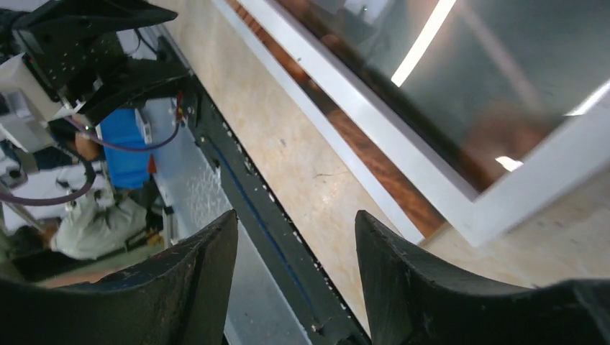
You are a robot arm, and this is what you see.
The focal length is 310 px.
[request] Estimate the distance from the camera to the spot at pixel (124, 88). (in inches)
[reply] 13.3 inches
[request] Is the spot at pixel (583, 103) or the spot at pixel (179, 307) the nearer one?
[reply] the spot at pixel (179, 307)
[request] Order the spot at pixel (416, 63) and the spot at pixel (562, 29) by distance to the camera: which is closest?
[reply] the spot at pixel (562, 29)
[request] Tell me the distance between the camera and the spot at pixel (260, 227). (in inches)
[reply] 17.7 inches
